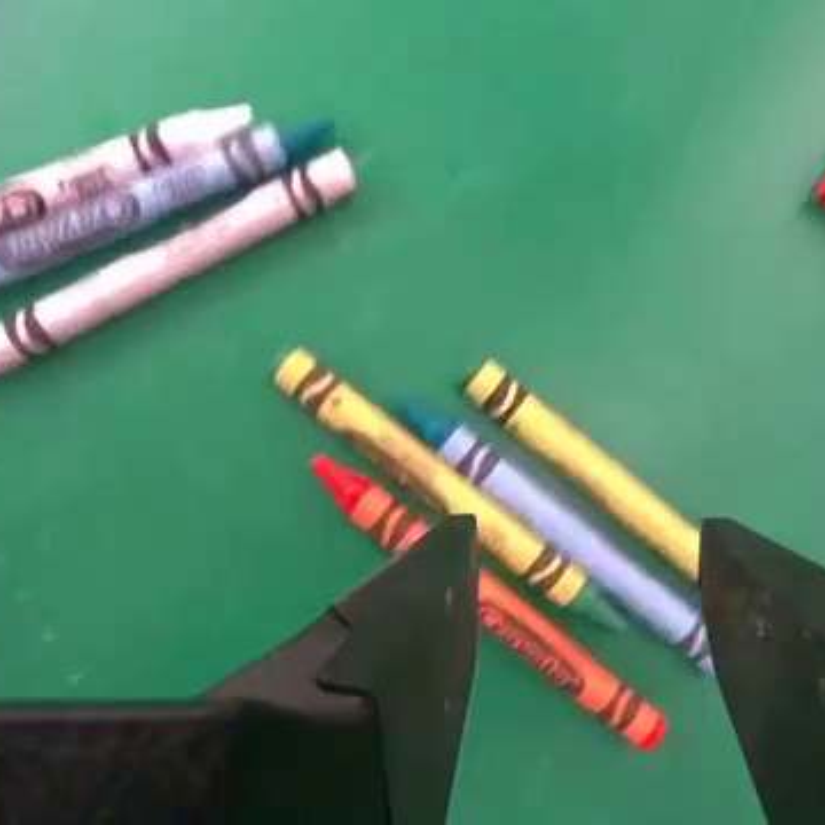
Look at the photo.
* **jaw alignment to the blue crayon at column 255, row 152 (centimetres; count right and down as positive):** [-6.7, -5.5]
* **distance camera to the blue crayon at column 255, row 152 (centimetres):** 15.6
